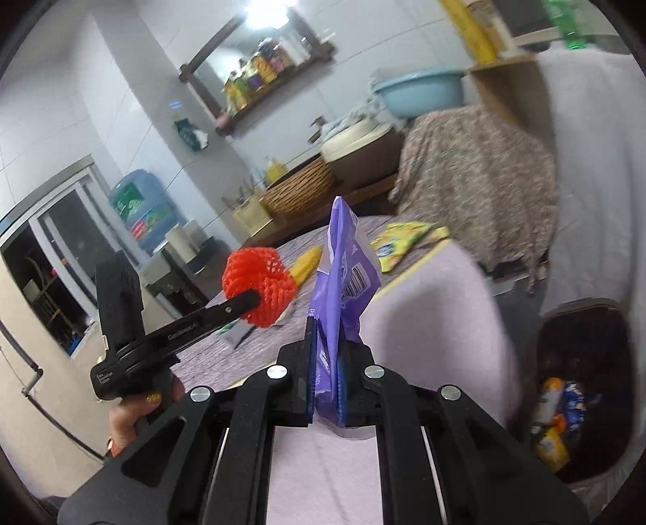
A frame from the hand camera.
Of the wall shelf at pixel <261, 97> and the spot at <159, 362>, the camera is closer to the spot at <159, 362>.
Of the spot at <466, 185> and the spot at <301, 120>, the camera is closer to the spot at <466, 185>.
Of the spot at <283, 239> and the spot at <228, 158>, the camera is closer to the spot at <283, 239>.
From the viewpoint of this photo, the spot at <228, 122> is 1.107m away.
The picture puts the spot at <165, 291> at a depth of 1.106m.
